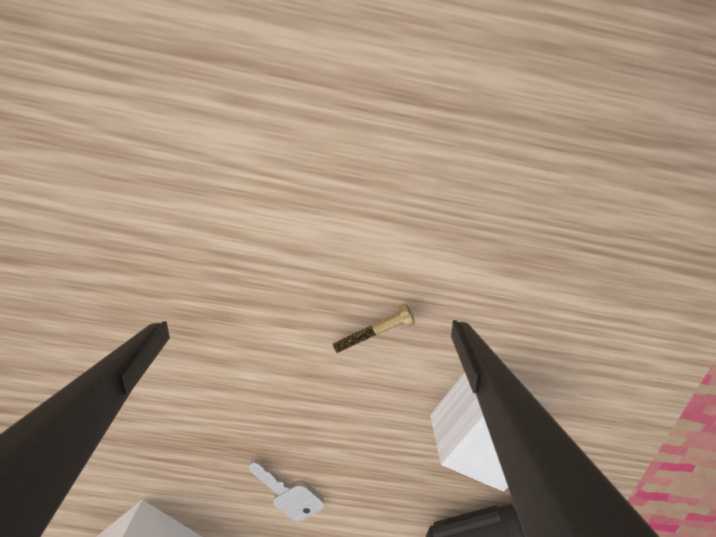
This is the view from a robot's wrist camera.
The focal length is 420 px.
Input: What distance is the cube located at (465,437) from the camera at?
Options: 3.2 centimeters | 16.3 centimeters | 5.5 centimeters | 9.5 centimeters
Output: 16.3 centimeters
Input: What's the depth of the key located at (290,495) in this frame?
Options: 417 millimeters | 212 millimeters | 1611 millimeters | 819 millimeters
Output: 212 millimeters
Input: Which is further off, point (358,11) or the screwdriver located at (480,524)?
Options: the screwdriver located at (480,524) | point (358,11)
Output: the screwdriver located at (480,524)
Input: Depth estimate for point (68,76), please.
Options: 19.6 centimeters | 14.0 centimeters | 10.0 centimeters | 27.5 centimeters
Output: 14.0 centimeters
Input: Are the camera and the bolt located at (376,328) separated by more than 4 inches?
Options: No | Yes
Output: Yes
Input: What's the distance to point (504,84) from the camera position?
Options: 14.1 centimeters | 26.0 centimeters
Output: 14.1 centimeters
